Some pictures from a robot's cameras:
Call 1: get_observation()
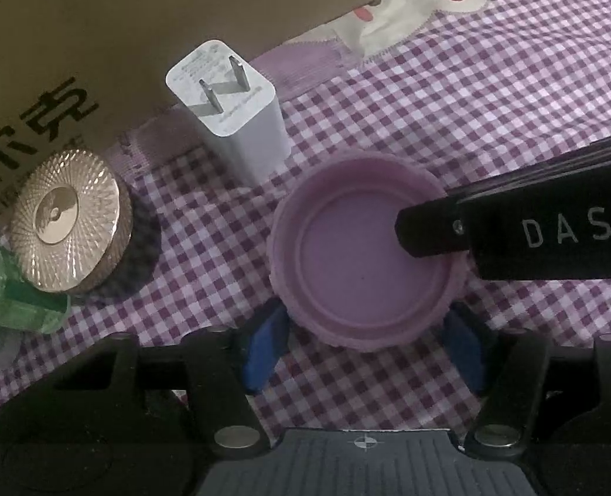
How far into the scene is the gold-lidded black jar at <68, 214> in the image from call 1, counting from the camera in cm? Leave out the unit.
14.5
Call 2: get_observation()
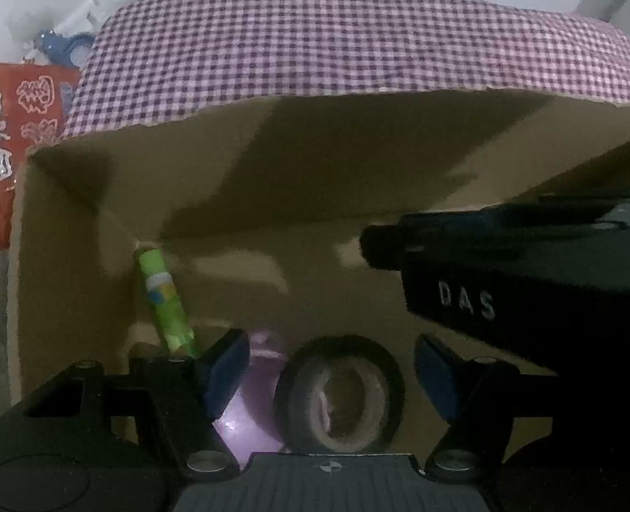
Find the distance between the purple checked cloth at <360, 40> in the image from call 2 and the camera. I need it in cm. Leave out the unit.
26.9
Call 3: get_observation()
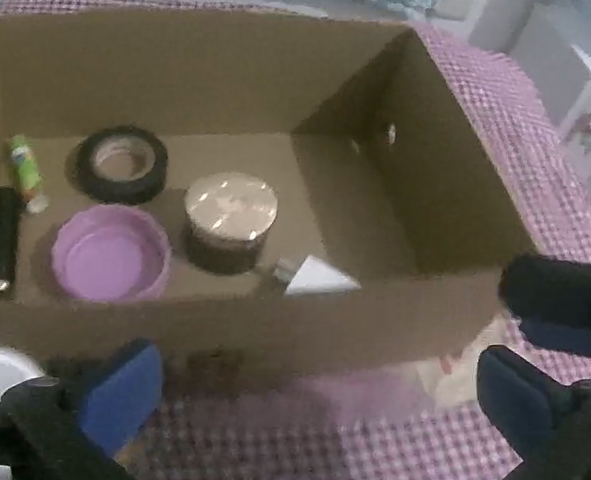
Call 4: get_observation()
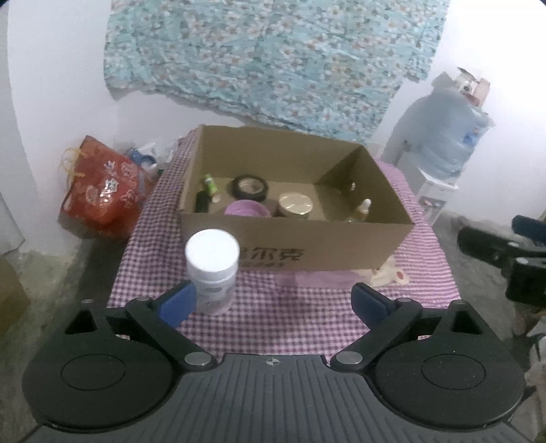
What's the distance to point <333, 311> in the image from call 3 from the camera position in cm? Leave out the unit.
26.9
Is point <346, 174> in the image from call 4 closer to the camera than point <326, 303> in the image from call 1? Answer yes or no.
no
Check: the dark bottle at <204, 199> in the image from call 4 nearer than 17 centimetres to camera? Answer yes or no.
no
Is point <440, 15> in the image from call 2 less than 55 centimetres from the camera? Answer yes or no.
yes
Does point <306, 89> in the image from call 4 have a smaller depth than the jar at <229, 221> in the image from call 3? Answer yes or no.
no
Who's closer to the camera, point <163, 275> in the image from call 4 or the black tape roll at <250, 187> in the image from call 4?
point <163, 275> in the image from call 4
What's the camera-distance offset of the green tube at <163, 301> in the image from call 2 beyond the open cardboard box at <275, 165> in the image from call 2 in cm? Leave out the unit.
3.5
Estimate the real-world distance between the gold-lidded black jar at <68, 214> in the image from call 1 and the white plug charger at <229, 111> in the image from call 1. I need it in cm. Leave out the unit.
7.1
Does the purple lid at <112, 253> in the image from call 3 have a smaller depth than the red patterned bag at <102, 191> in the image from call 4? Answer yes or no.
yes
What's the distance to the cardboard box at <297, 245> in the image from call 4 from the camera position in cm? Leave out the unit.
30.9
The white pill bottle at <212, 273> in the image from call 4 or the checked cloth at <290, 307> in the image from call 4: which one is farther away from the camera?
checked cloth
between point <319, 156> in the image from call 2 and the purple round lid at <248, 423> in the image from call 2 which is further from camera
purple round lid at <248, 423> in the image from call 2
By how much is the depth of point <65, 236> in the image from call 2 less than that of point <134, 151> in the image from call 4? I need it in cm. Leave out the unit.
79.0
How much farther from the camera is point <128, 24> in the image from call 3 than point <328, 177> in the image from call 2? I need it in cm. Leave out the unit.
16.8
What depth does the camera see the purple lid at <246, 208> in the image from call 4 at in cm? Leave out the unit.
40.4
